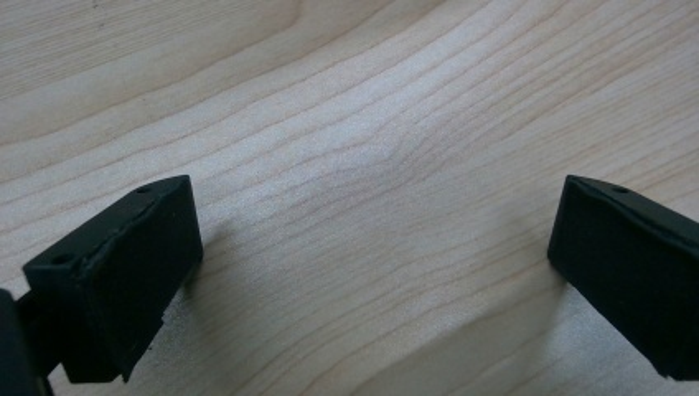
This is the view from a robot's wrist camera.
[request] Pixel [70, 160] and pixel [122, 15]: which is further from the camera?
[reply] The farther one is pixel [122, 15].
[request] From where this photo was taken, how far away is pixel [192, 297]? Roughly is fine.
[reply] Around 9 centimeters.
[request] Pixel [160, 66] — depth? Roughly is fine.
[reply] Somewhere near 12 centimeters.
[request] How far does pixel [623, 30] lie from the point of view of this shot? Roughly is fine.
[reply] 13 centimeters from the camera.
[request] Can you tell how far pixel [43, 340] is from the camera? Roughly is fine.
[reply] 5 centimeters from the camera.
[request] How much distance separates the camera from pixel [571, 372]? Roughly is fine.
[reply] 9 centimeters or so.
